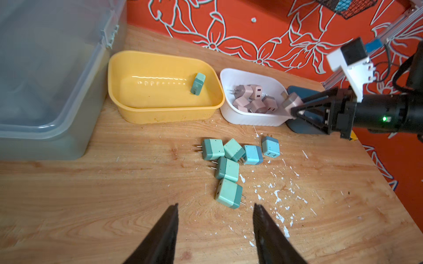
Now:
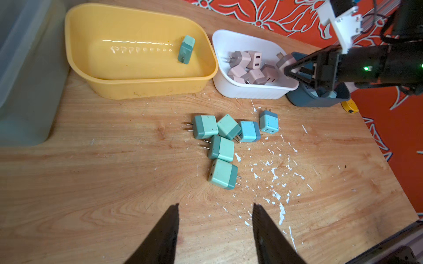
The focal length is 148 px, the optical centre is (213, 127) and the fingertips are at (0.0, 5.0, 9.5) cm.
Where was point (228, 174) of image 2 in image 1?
[234, 193]
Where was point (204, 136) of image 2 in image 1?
[212, 157]
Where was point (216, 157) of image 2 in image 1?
[222, 177]
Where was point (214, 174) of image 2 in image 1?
[220, 193]
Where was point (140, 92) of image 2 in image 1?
[160, 118]
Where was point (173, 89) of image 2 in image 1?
[186, 116]
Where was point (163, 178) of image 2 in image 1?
[175, 194]
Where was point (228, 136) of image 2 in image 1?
[234, 158]
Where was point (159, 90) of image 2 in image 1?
[175, 116]
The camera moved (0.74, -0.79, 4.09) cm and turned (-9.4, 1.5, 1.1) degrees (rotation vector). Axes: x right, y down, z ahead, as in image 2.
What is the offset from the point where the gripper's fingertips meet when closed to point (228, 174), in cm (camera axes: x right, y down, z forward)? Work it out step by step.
Match in image 1: (234, 193)
Lens distortion: small
Corrected for the turn = (234, 193) rotated by (9.4, -1.5, -1.1) degrees = (230, 165)
Parallax in y = 165 − 174 = -9 px, too small to triangulate
Depth ≈ 26.9 cm
Right of the camera ≈ 2.8 cm
Down from the camera ≈ 8.0 cm
Offset = (right, down, depth) − fingertips = (2.8, 8.0, 26.9) − (0.0, 5.0, 9.5) = (2.8, 3.0, 17.4) cm
Would closing now pinch that exact spot? no
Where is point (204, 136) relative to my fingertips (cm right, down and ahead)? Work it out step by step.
Match in image 1: (212, 157)
Lens distortion: small
Corrected for the turn = (212, 157) rotated by (9.4, -1.5, -1.1) degrees = (209, 132)
Parallax in x = 209 − 204 = 5 px, too small to triangulate
Depth ≈ 28.9 cm
Right of the camera ≈ -1.7 cm
Down from the camera ≈ 1.5 cm
Offset = (right, down, depth) − fingertips = (-1.7, 1.5, 28.9) − (0.0, 5.0, 9.5) = (-1.7, -3.5, 19.4) cm
Would closing now pinch that exact spot? no
